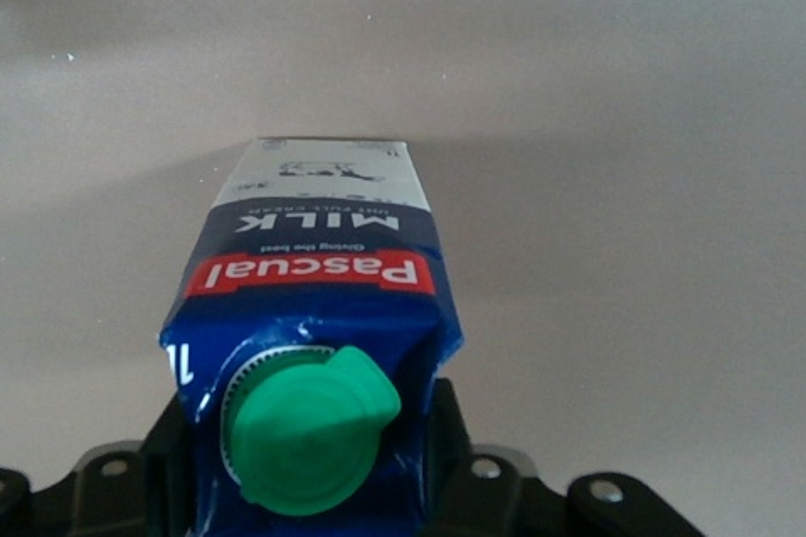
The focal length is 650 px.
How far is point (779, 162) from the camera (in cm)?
33.1
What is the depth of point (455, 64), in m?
0.306
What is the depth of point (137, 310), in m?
0.325
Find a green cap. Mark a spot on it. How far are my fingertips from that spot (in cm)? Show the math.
Where the fingertips would meet: at (316, 435), depth ≈ 16.4 cm
Green cap: at (305, 426), depth ≈ 12.1 cm
Ahead = object depth − fingertip depth = 12.1 − 16.4 = -4.3 cm
Right of the fingertips ≈ 0.1 cm
Down from the fingertips ≈ -1.8 cm
Straight-line distance = √(ahead² + right² + down²) = √((-4.3)² + 0.1² + (-1.8)²) = 4.7 cm
